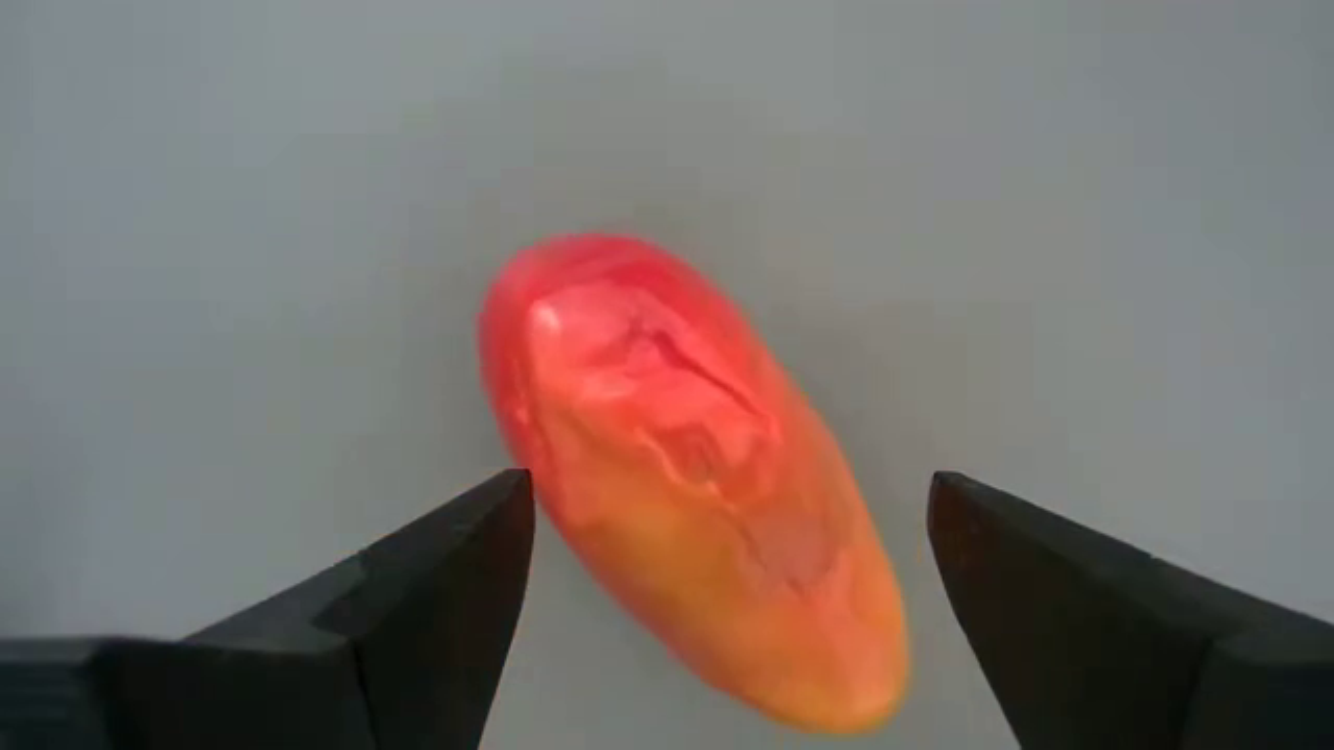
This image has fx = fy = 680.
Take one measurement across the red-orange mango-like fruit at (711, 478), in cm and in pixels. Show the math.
Real size ≈ 5.6 cm
Opposite edges: (593, 569), (808, 405)
Apparent size = sqrt((808 - 593)^2 + (569 - 405)^2) = 270 px
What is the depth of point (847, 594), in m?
0.13
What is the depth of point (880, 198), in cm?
17.1
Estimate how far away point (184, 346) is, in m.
0.18
